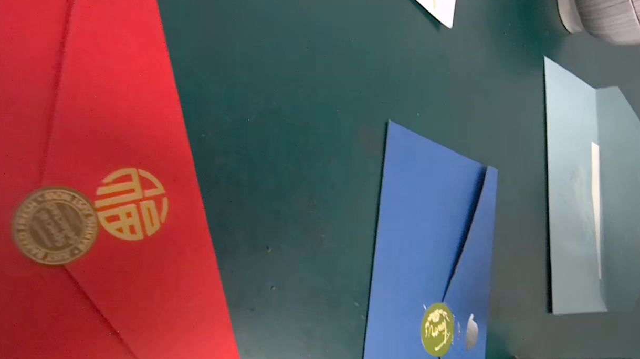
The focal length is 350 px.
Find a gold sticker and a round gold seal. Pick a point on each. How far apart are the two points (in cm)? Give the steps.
Gold sticker: at (437, 322), depth: about 22.2 cm
Round gold seal: at (55, 226), depth: about 12.1 cm
Gap in the image plane: about 18.3 cm
Depth gap = 22.2 - 12.1 = 10.1 cm
Total distance = sqrt(gap in the image plane^2 + depth gap^2) = sqrt(18.3^2 + 10.1^2) = 20.9 cm
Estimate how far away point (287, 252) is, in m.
0.169
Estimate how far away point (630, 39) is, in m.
0.318
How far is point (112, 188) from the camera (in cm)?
13.1
